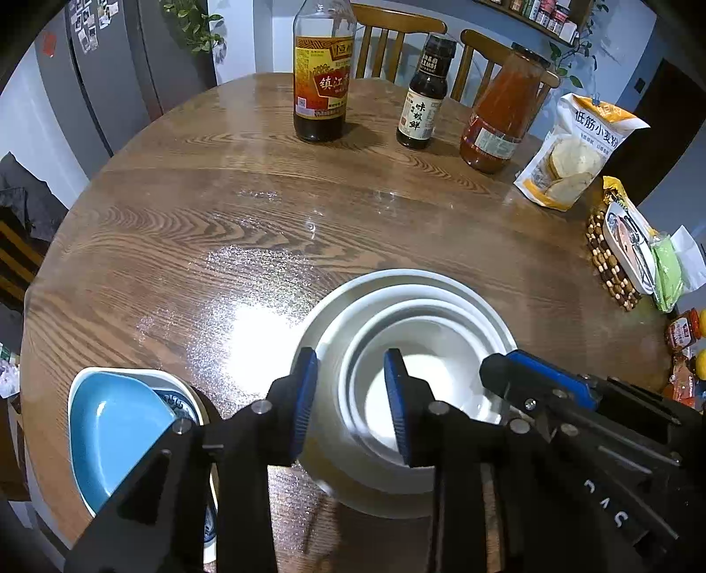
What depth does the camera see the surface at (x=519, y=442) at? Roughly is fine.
6 cm
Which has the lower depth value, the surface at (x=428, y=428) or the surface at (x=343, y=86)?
The surface at (x=428, y=428)
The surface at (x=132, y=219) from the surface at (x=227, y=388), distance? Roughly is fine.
22 cm
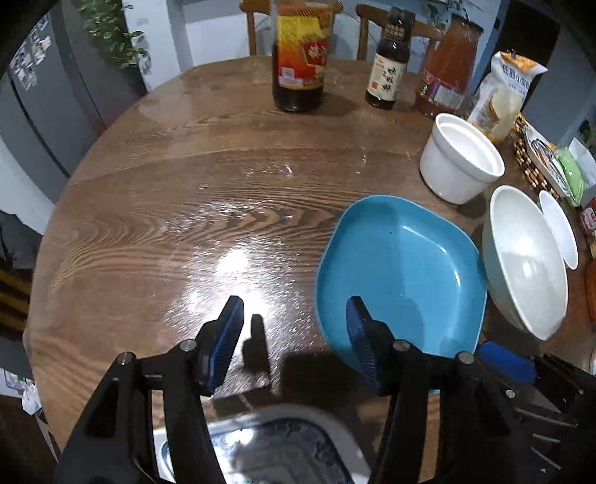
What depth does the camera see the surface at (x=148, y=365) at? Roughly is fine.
7 cm
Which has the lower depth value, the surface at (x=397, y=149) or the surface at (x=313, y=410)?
The surface at (x=313, y=410)
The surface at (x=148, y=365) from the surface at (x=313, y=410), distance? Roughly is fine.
9 cm
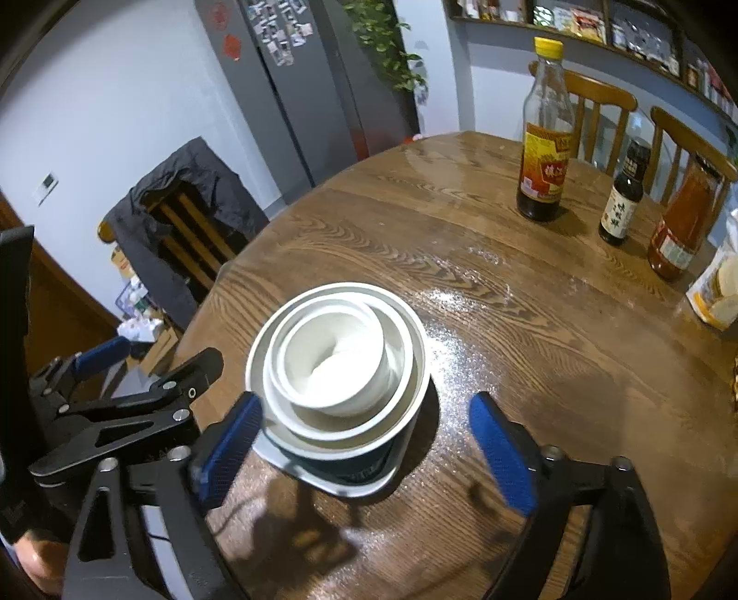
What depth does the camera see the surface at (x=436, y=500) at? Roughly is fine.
19 cm
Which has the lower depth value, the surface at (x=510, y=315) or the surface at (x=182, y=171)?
The surface at (x=510, y=315)
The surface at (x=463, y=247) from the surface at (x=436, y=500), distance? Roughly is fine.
27 cm
